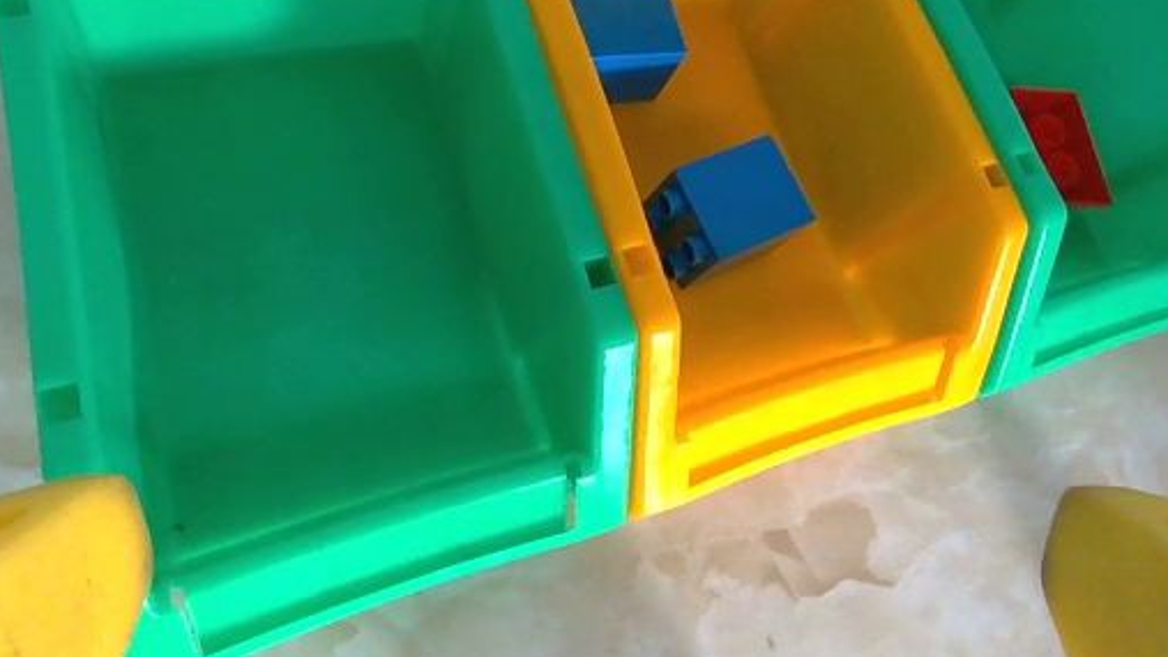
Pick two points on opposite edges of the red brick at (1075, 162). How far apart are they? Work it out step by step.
Actual span: about 4.9 cm
Opposite edges: (1041, 87), (1096, 206)
Apparent span = sqrt((1096 - 1041)^2 + (206 - 87)^2) = 131 px
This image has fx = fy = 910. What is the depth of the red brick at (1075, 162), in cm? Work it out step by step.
Depth = focal length * actual span / apparent span = 910 * 4.9 / 131 = 34.0 cm
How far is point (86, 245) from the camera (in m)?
0.192
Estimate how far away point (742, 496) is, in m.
0.281
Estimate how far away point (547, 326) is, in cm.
23.6
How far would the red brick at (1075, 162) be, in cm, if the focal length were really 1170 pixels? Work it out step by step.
Depth = focal length * actual span / apparent span = 1170 * 4.9 / 131 = 43.8 cm
